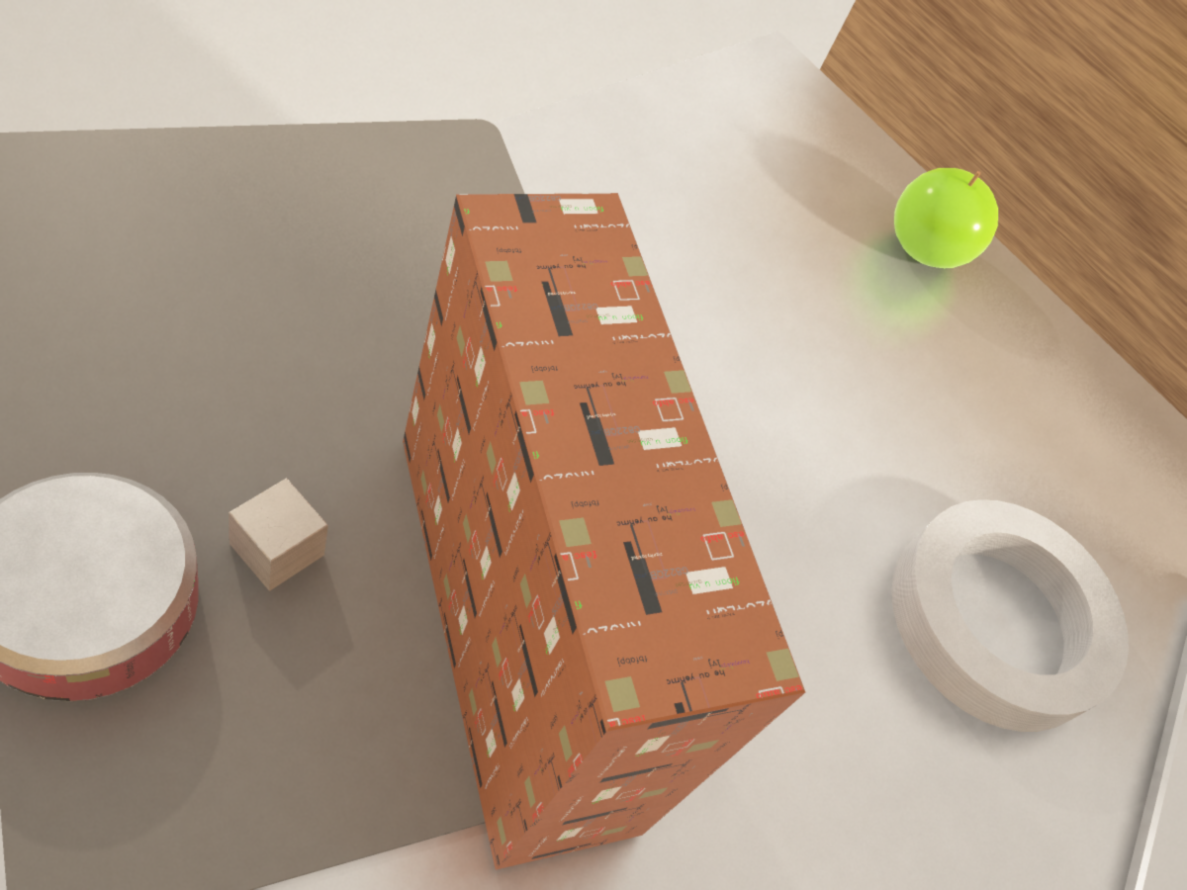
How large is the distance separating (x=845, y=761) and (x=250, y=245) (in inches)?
15.06

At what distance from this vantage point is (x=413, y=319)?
0.564m

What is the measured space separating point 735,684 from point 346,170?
407 millimetres

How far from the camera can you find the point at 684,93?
72.8cm

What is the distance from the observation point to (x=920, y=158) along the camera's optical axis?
2.869 feet

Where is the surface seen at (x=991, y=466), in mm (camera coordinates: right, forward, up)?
(222, 616, -12)

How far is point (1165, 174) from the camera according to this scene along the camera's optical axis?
28.89 inches

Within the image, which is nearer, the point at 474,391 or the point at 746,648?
the point at 746,648

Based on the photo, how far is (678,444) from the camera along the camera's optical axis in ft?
1.166

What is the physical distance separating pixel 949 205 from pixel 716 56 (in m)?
0.207

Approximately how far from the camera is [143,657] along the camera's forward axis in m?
0.412

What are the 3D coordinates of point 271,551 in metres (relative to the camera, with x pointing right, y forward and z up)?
(-0.130, 0.445, -0.043)

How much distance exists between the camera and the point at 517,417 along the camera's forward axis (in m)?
0.347

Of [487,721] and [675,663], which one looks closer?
[675,663]

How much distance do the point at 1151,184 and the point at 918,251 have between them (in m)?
0.200

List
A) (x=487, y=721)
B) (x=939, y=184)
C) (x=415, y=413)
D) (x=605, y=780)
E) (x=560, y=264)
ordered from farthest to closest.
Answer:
(x=939, y=184) → (x=415, y=413) → (x=487, y=721) → (x=560, y=264) → (x=605, y=780)

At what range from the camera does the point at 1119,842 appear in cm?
50.8
